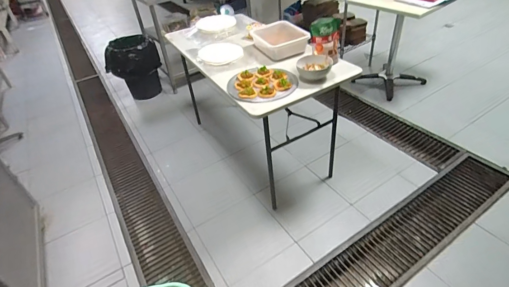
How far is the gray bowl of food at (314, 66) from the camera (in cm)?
139.2
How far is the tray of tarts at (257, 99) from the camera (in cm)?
135.7
